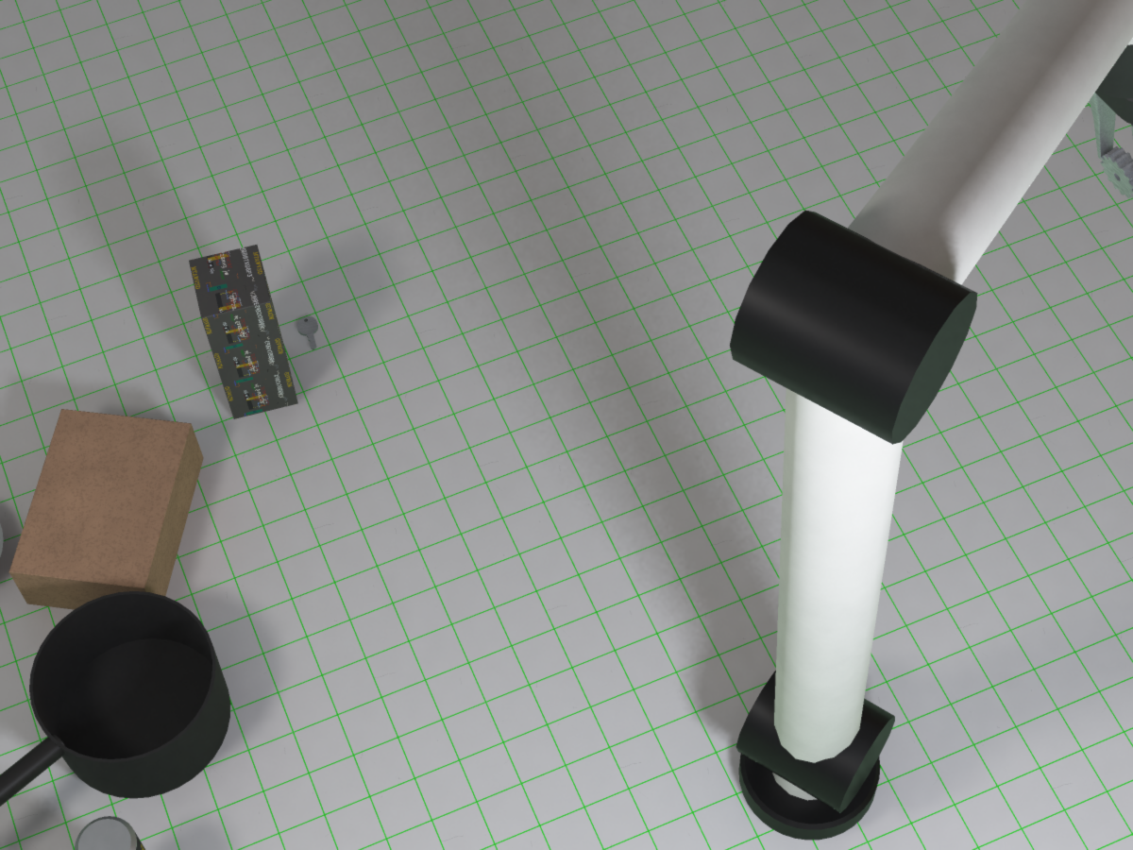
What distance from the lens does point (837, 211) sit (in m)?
2.225

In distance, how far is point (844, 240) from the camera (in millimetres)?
1140

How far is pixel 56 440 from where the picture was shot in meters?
2.020

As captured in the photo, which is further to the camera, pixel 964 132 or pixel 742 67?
pixel 742 67

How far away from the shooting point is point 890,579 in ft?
6.532

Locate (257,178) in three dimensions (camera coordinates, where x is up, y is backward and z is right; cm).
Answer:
(27.4, -227.2, -34.4)

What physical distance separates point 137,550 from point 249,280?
280 mm

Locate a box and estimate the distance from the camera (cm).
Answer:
[107,509], 197.8 cm

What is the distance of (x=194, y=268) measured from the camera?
198.1 centimetres

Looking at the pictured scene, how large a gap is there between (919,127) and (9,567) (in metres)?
1.089

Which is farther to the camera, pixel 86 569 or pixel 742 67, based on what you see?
pixel 742 67

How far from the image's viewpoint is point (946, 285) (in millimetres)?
1125

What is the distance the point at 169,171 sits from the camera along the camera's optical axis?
228.2 centimetres

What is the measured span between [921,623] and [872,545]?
62.7 centimetres

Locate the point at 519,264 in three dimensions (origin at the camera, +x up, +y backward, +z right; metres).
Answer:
(0.173, -2.200, -0.050)

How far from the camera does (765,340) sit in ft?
3.736

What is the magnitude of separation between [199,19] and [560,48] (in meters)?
0.428

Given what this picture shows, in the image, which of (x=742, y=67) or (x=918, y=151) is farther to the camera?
(x=742, y=67)
